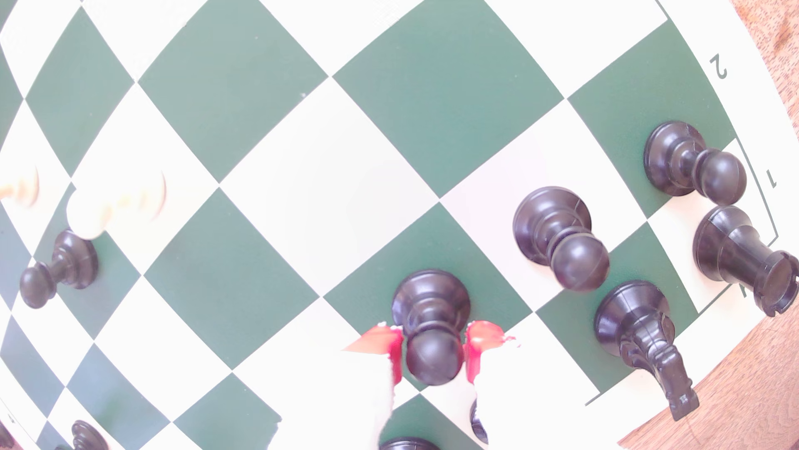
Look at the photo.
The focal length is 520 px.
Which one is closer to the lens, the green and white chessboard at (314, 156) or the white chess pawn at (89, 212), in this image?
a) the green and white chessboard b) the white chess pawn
b)

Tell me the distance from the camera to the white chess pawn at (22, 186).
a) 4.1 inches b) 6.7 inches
a)

